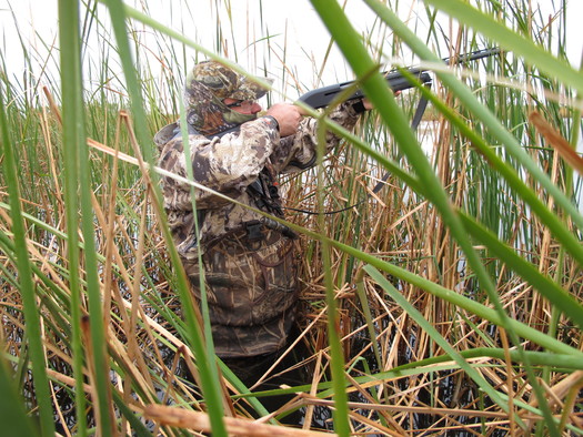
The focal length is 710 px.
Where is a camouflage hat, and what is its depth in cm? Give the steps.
Location: (225, 81)
Edges: (190, 72), (265, 92)
Size in the image = sqrt((265 - 190)^2 + (92 - 72)^2) = 78 px
Actual size ≈ 26.4 cm
Distance from the camera = focal length * actual size / size in the image = 710 * 26.4 / 78 = 240.3 cm
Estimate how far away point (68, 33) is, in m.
1.018
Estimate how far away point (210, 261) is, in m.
2.483
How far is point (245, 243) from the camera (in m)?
2.486
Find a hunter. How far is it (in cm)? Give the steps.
Location: (248, 181)
Edges: (232, 70), (245, 356)
Size in the image = sqrt((245 - 232)^2 + (356 - 70)^2) = 286 px
Actual size ≈ 100.2 cm
Distance from the camera = focal length * actual size / size in the image = 710 * 100.2 / 286 = 248.7 cm
